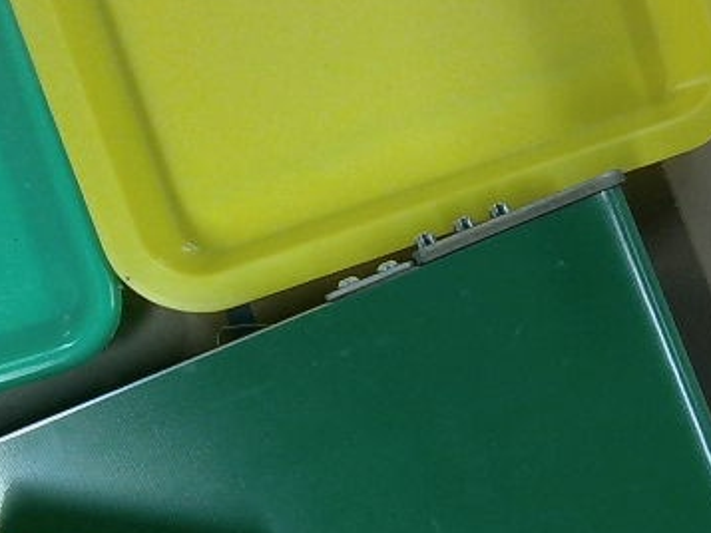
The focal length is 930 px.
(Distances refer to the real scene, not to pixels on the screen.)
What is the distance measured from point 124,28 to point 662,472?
0.886 feet

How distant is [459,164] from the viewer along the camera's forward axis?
0.390m

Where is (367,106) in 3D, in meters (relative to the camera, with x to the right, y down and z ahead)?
(0.005, -0.066, 0.390)

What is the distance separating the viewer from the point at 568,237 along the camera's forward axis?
0.322 meters

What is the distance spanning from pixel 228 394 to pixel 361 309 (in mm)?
54

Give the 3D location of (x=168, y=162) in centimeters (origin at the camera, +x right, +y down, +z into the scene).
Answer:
(-7.4, -4.1, 38.9)

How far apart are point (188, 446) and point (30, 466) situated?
0.052 meters

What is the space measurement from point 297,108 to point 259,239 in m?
0.056

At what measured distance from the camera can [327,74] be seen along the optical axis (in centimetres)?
39.0

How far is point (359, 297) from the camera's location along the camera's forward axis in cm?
32.2

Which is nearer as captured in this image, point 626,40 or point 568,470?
point 568,470

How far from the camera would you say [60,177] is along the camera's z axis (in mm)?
366

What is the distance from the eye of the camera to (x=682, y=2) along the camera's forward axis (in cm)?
37.2

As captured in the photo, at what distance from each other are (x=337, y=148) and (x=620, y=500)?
0.181m

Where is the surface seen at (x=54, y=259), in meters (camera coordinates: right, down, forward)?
(-0.118, -0.002, 0.386)

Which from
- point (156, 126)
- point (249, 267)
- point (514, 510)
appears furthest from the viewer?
point (156, 126)

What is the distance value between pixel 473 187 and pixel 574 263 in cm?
6.0

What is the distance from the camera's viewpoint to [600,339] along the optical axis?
0.321 metres

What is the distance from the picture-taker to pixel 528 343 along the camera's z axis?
32.1 cm

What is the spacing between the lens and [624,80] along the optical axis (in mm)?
389

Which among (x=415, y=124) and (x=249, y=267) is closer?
(x=249, y=267)

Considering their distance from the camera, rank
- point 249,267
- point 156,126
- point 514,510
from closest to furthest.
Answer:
point 514,510
point 249,267
point 156,126

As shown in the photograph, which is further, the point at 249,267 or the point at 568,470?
the point at 249,267
